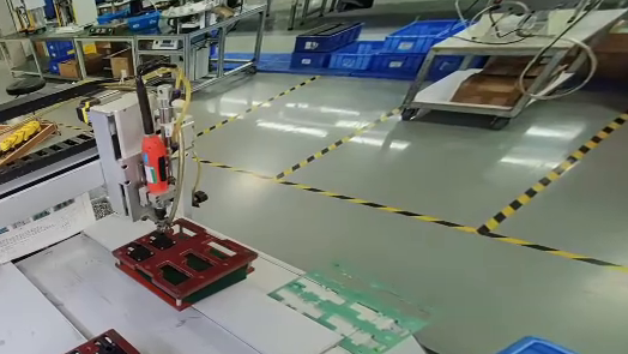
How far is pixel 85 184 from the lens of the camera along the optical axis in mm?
799

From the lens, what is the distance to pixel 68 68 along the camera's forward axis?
4.570 meters

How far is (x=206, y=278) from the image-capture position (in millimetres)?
737

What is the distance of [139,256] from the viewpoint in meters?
0.743

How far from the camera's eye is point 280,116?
29.160 feet

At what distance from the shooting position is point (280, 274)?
92.4 cm

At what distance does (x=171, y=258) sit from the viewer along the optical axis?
755 millimetres

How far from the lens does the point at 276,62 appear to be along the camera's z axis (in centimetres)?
506.3
